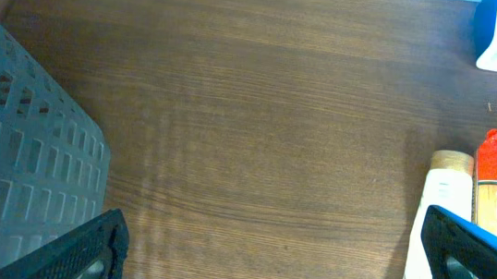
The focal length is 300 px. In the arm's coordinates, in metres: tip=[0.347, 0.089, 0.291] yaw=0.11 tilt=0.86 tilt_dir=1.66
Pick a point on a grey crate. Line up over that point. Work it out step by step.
Grey crate: at (45, 151)
Where the gripper would land: (271, 239)
Offset right in the picture ≈ -0.203 m
Offset up in the picture ≈ 0.069 m
Picture right, in the arm's axes = (cos(yaw), sin(yaw)) = (cos(0.11), sin(0.11)) = (0.994, 0.110)
Picture up, in the arm's axes = (-sin(yaw), cos(yaw)) = (-0.110, 0.994)
Move = offset right · picture right + offset up · picture up = -0.203 · (0.994, 0.110) + 0.069 · (-0.110, 0.994) = (-0.209, 0.046) m
New position = tip + move = (0.347, 0.089) + (-0.209, 0.046) = (0.138, 0.135) m
Length of the move = √((-0.209)² + 0.046²) = 0.214 m
Already lined up (within 0.02 m)? 0.214 ≥ 0.02, so no
